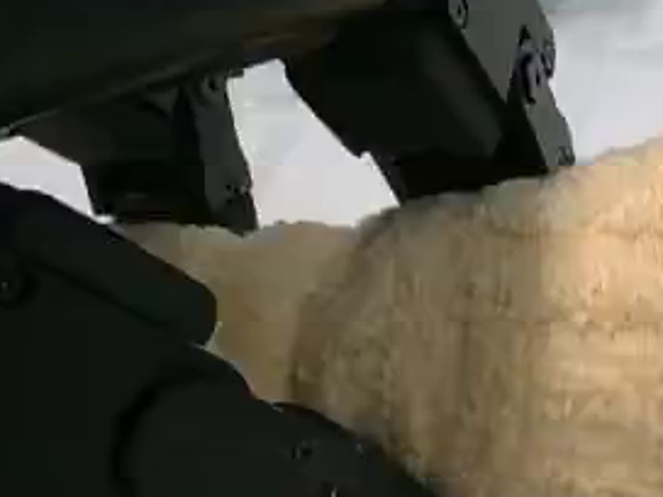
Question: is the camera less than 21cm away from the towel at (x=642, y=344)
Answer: Yep

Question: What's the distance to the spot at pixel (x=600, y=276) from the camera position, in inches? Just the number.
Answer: 4.6

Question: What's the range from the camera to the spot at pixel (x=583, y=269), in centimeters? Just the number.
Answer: 11.9

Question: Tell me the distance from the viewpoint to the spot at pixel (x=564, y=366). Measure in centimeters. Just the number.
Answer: 11.6

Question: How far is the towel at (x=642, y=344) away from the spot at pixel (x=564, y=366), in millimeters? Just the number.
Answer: 10

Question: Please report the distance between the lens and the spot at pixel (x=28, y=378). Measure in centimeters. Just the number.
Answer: 8.6

